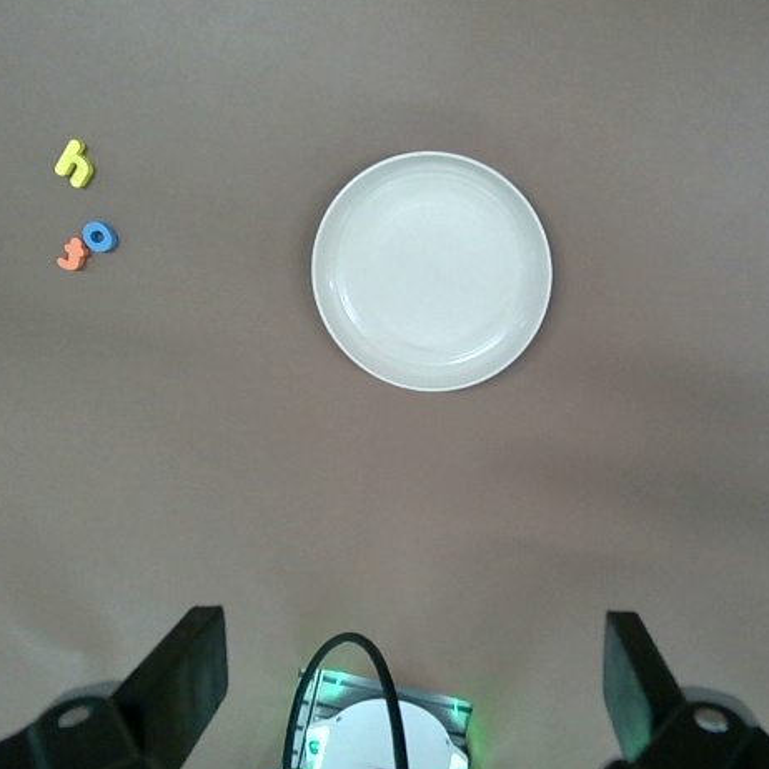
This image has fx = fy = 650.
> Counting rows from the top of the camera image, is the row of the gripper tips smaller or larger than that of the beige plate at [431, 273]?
larger
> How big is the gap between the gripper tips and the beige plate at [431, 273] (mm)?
420
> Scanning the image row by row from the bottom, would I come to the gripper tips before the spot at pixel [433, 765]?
no
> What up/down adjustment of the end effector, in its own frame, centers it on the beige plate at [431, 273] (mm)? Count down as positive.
-114
